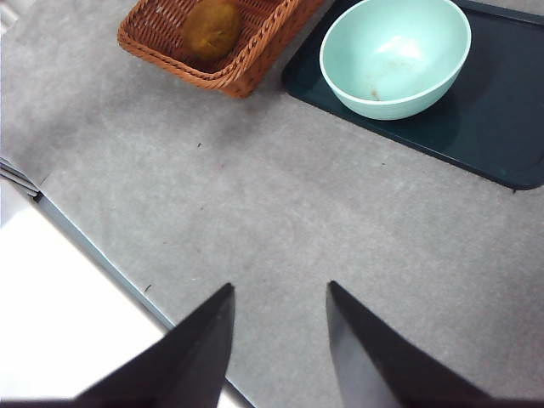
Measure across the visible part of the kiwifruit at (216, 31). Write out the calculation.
Physical size ≈ 6.3 cm
Endpoints: (182, 31), (239, 31)
Apparent size = 239 − 182 = 57 px
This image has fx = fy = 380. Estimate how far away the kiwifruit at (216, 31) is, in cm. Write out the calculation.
Distance = focal length × physical size / apparent size = 380 × 6.3 / 57 = 42.0 cm
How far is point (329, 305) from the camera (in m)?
0.111
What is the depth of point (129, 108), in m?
0.480
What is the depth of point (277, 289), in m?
0.330
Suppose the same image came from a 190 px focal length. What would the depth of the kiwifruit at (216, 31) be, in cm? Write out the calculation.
Distance = focal length × physical size / apparent size = 190 × 6.3 / 57 = 21.0 cm
